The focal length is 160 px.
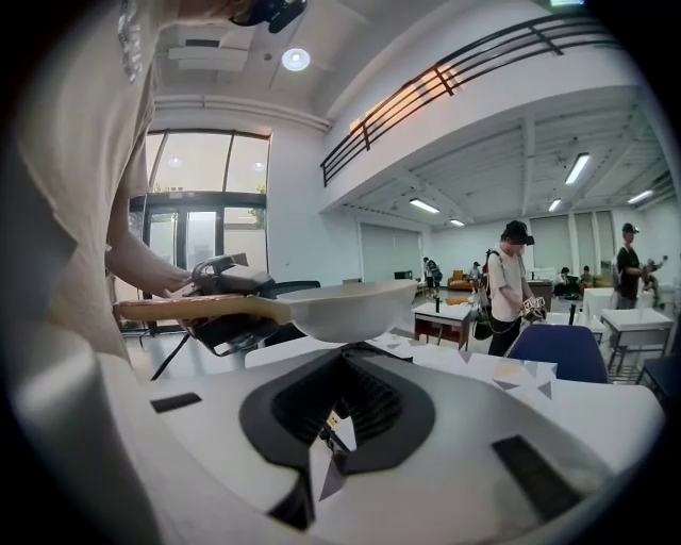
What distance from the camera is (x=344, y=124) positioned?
9.995ft

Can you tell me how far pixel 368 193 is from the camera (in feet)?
11.234

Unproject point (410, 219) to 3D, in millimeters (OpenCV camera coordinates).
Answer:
(2535, -1840, 5572)

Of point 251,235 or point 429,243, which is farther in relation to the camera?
point 429,243

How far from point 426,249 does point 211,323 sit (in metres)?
7.016

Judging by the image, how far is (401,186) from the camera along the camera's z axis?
10.065ft

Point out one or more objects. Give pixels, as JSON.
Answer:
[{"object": "pan", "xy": [341, 310]}]

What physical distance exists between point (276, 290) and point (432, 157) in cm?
283.0

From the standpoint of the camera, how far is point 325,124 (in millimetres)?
3405

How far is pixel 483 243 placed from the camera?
4.546 meters

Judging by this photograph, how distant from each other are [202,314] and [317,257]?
3.657m

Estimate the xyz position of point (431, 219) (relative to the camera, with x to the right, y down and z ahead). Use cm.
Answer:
(334.2, -184.9, 541.2)

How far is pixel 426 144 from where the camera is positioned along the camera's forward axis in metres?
1.467

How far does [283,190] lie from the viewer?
3.305 meters

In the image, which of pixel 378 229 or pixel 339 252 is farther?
pixel 378 229

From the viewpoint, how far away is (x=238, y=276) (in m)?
0.164

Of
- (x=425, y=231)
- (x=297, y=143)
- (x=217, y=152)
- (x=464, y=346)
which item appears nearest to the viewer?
(x=464, y=346)

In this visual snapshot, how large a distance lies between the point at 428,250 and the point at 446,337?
5372 millimetres
